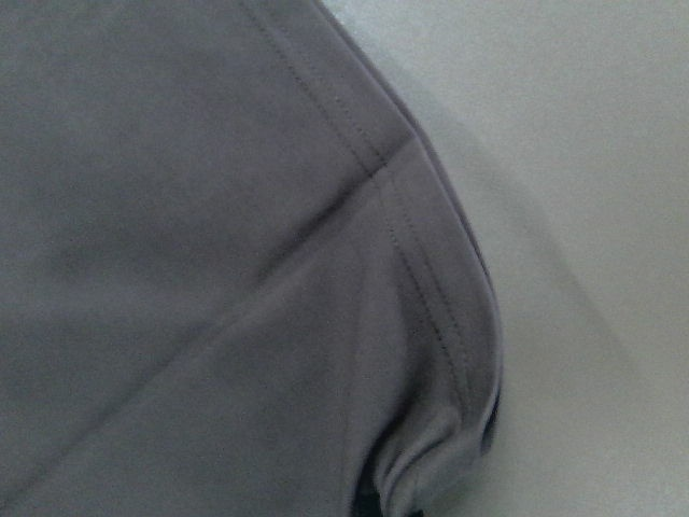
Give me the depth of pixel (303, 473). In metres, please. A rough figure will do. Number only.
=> 0.16
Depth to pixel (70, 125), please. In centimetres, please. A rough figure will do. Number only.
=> 18
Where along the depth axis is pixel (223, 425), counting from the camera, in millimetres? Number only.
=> 167
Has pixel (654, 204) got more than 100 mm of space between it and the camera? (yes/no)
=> yes
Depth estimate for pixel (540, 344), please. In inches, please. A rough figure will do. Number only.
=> 7
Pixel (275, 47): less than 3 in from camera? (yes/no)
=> no
